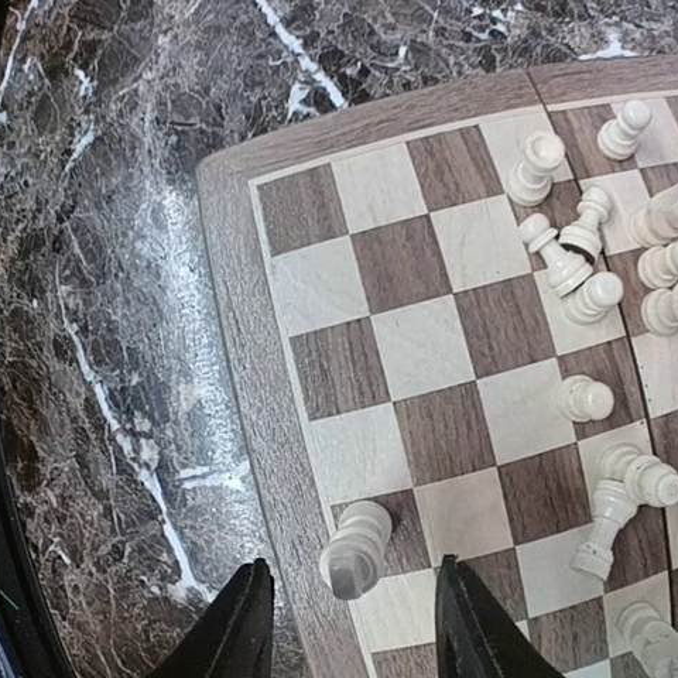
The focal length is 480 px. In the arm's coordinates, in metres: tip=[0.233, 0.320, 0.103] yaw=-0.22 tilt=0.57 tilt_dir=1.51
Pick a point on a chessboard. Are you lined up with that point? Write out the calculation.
Chessboard: at (401, 342)
Where the gripper would land: (365, 549)
Gap right in the picture ~ 0.009 m
Gap up in the picture ~ 0.058 m
Picture right, in the arm's axes = (cos(yaw), sin(yaw)) = (cos(-0.22), sin(-0.22)) = (0.976, -0.218)
Picture up, in the arm's axes = (-sin(yaw), cos(yaw)) = (0.218, 0.976)
Move = gap right * picture right + gap up * picture up = 0.009 * (0.976, -0.218) + 0.058 * (0.218, 0.976) = (0.021, 0.055) m
Goal = tip + move = (0.233, 0.320) + (0.021, 0.055) = (0.254, 0.375) m
Distance to move = sqrt(0.021**2 + 0.055**2) = 0.059 m
Lined up (within 0.02 m)? 0.059 >= 0.02, so no
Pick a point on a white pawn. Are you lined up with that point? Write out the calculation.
White pawn: at (617, 134)
Where the gripper would land: (365, 549)
Gap right in the picture ~ 0.094 m
Gap up in the picture ~ 0.133 m
Picture right, in the arm's axes = (cos(yaw), sin(yaw)) = (cos(-0.22), sin(-0.22)) = (0.976, -0.218)
Picture up, in the arm's axes = (-sin(yaw), cos(yaw)) = (0.218, 0.976)
Move = gap right * picture right + gap up * picture up = 0.094 * (0.976, -0.218) + 0.133 * (0.218, 0.976) = (0.121, 0.109) m
Goal = tip + move = (0.233, 0.320) + (0.121, 0.109) = (0.354, 0.429) m
Distance to move = sqrt(0.121**2 + 0.109**2) = 0.163 m
Lined up (within 0.02 m)? 0.163 >= 0.02, so no
